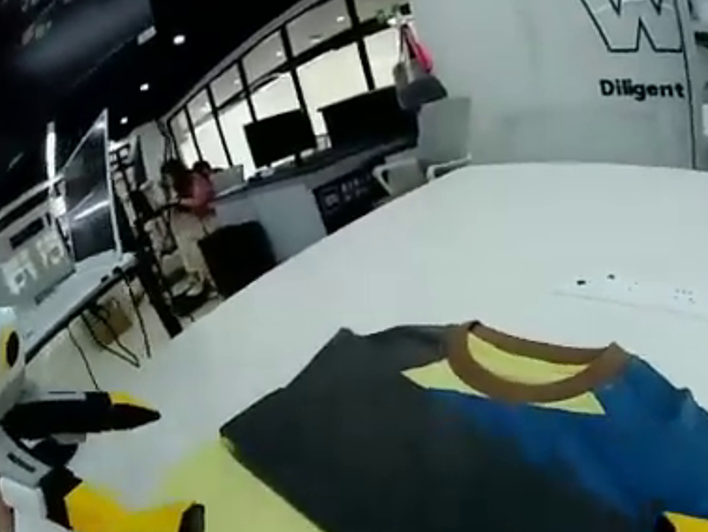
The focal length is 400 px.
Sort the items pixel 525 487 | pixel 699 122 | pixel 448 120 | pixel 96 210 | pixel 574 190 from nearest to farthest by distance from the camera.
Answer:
pixel 525 487 < pixel 96 210 < pixel 574 190 < pixel 699 122 < pixel 448 120

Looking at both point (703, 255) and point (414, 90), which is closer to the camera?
point (703, 255)

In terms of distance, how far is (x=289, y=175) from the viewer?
2289mm

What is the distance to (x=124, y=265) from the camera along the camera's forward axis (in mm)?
539

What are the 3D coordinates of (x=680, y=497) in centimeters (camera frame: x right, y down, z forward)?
(15.7, 10.8, 11.7)

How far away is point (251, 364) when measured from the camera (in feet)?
1.30

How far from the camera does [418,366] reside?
11.71 inches

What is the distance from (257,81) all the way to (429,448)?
16.399 ft

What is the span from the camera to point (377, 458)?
222 mm

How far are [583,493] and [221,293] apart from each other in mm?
2746

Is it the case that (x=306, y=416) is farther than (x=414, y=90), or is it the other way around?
(x=414, y=90)

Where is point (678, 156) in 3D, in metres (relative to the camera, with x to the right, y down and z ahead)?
(1.852, -0.769, 1.699)

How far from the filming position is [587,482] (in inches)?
6.04

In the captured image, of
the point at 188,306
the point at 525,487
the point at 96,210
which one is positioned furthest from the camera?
the point at 188,306

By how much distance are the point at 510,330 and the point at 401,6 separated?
3563 millimetres

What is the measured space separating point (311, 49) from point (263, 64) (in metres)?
0.81

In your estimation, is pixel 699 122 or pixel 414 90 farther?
pixel 414 90

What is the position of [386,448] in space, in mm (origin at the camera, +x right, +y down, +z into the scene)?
(18, 113, 226)

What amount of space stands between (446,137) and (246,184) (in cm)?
137.0

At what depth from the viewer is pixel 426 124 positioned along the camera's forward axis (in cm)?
220.9

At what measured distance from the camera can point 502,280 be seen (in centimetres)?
39.2

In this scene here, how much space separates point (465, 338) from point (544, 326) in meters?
0.07

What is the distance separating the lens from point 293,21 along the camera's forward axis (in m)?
3.69
